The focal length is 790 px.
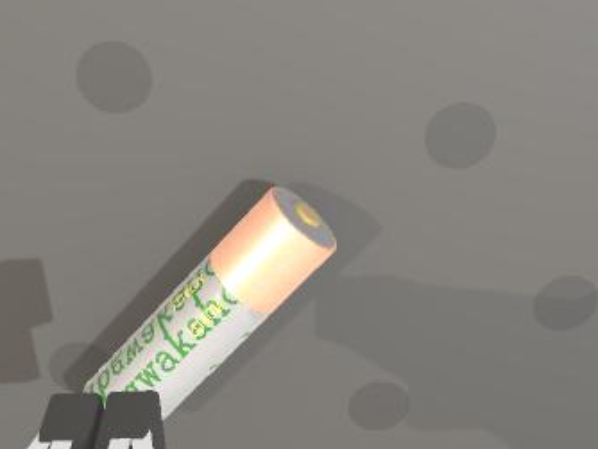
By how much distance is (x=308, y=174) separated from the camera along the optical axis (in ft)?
0.555

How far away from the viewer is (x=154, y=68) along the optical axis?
0.156 meters

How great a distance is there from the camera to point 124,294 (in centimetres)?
18.0

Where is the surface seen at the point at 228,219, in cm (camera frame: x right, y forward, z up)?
(-1.5, 17.3, 0.1)

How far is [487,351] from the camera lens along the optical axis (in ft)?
0.636

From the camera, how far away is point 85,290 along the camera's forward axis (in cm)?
17.9

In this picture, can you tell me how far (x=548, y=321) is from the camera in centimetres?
19.1

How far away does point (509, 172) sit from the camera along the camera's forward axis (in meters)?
0.172

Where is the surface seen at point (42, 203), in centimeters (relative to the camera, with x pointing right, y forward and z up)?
(-5.5, 16.8, 0.5)

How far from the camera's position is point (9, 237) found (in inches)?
6.76

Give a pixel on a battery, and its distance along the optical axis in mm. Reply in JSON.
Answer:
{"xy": [221, 301], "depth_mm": 162}
